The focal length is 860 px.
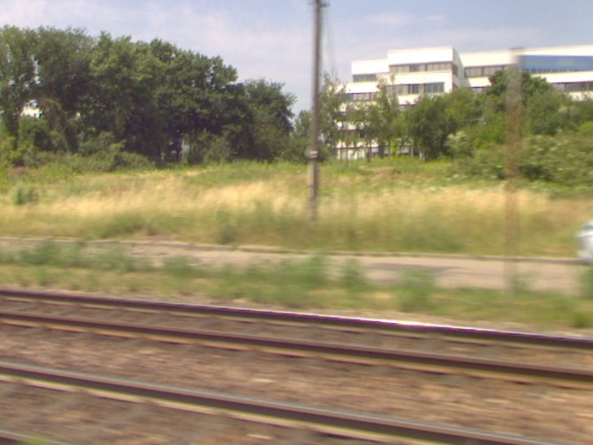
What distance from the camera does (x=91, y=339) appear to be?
8.92 m

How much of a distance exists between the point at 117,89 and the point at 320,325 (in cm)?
7112

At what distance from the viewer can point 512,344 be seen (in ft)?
29.6

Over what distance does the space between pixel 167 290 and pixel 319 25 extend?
10.7 m

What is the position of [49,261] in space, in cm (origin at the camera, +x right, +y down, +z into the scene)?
(-401, 64, 1362)

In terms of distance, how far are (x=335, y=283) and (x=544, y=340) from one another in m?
3.32

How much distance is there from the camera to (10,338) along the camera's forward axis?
8.62m

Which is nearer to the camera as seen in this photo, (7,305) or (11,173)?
(7,305)

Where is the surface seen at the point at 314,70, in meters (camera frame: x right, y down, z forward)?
(0.39, -3.45, 20.57)

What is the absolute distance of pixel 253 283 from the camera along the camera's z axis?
37.6 ft

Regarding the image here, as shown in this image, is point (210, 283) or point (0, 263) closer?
point (210, 283)

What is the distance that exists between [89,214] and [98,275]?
32.9ft

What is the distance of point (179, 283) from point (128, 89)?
222 ft

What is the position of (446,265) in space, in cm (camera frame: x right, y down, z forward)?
(259, 72, 1610)

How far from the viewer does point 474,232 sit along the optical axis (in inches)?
735

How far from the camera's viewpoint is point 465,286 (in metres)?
12.9

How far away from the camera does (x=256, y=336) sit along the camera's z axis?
30.7ft

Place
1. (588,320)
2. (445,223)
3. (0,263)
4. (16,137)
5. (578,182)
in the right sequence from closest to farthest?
1. (588,320)
2. (0,263)
3. (445,223)
4. (578,182)
5. (16,137)

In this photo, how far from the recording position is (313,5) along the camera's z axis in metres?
20.9

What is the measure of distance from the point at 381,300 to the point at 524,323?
5.51ft

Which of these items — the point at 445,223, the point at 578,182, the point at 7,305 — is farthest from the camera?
the point at 578,182

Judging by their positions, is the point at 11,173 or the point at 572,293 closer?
the point at 572,293

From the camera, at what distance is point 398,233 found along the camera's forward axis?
1860cm
